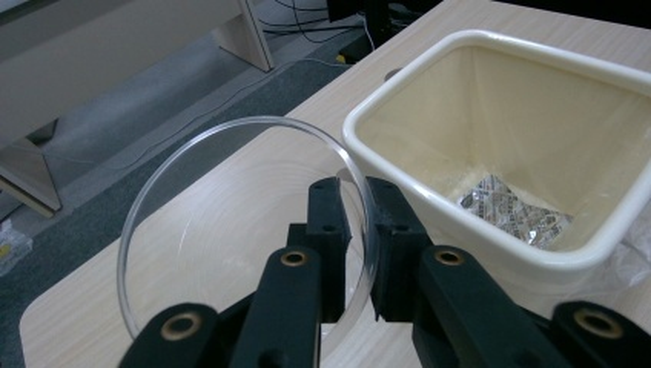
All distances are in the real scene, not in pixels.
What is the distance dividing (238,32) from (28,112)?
0.98 m

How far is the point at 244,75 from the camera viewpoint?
181.1 cm

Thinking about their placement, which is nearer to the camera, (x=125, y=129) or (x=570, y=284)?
(x=570, y=284)

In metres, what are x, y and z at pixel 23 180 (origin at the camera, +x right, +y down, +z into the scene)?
(-1.239, -0.017, 1.358)

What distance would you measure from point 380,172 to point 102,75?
151.7cm

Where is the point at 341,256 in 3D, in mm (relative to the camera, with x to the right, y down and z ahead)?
(4, 17, 80)

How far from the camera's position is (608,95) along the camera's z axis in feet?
0.71

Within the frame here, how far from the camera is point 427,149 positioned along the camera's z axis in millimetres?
301

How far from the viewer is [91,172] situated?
157.1cm

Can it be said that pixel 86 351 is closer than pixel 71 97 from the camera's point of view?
Yes

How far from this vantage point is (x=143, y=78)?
2.03 metres

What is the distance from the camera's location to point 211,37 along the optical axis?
217.7 cm

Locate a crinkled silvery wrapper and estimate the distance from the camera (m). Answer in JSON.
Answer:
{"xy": [513, 210], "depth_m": 0.305}

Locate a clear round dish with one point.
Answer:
[231,223]

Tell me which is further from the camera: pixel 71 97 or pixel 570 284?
pixel 71 97

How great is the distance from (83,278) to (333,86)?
40.4cm

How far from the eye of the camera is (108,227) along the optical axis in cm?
132.7

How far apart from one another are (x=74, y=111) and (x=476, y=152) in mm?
2344

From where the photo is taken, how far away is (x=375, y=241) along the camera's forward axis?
8.6 centimetres
